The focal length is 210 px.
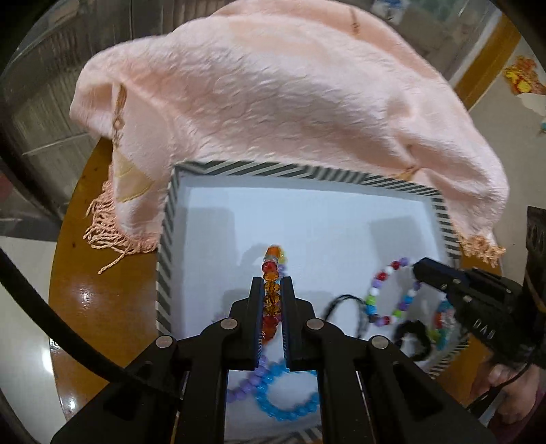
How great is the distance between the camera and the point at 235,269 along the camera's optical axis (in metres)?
0.166

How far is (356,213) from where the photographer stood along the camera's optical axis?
21.4 cm

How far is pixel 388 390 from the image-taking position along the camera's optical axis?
0.039m

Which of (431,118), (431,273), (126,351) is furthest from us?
(431,118)

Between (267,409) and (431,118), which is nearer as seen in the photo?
(267,409)

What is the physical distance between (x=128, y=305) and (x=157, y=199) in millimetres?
95

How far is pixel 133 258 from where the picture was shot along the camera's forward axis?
0.511 ft

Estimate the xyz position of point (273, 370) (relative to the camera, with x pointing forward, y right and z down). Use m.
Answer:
(0.137, 0.000, 0.110)

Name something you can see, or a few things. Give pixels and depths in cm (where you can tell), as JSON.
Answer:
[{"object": "purple bracelet", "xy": [248, 379]}, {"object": "blue bracelet", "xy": [286, 406]}, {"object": "peach fringed scarf", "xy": [290, 95], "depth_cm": 15.0}, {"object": "black scrunchie", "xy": [414, 336], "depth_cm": 17.6}, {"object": "multicolour round-bead bracelet", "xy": [383, 277]}, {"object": "brown table", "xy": [113, 307], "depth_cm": 13.4}]

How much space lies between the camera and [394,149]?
211 millimetres

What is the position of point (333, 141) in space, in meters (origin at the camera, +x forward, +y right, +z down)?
(0.203, 0.064, -0.093)

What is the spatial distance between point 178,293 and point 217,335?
91 millimetres

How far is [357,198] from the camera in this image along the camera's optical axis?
22.2 centimetres

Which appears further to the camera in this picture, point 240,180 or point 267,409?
point 240,180

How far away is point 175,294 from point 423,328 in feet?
0.822

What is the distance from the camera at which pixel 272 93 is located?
14.8cm

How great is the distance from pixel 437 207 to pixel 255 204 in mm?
258

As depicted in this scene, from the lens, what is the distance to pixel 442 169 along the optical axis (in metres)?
0.233
